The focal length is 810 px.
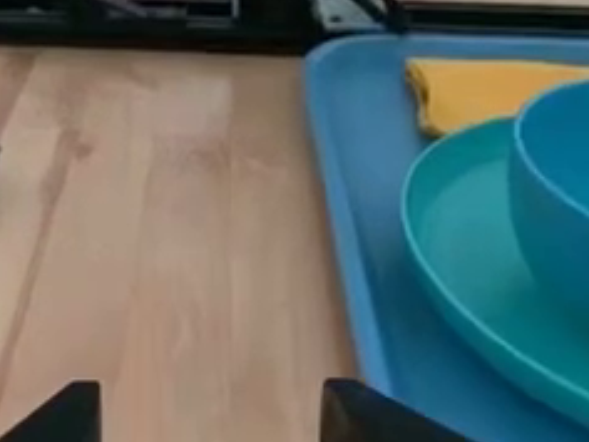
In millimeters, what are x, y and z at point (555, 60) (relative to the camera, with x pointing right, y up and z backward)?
(178, 111, -622)

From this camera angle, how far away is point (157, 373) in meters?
0.33

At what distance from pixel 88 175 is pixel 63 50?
0.591 feet

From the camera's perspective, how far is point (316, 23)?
2.015 ft

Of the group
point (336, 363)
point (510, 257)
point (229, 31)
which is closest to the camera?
point (336, 363)

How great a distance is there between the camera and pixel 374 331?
13.10 inches

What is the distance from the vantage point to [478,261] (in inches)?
16.05

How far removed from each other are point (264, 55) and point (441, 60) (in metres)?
0.12

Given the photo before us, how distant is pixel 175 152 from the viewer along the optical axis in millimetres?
484

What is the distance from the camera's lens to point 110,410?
31.0cm

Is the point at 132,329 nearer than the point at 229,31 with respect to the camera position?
Yes

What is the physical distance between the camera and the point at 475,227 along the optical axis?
428 mm

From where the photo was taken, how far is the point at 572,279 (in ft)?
1.11

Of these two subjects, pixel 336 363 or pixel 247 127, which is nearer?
pixel 336 363

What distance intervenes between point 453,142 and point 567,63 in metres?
0.21

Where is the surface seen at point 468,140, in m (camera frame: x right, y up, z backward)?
(0.089, 0.042, -0.461)

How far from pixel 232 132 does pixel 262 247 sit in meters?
0.12

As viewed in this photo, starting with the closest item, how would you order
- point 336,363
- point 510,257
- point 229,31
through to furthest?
point 336,363 → point 510,257 → point 229,31

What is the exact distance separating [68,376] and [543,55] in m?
0.44

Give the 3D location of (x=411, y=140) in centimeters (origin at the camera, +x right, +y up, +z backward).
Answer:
(6.7, 4.8, -51.7)

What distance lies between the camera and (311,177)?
18.68 inches

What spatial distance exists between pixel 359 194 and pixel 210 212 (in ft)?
0.27
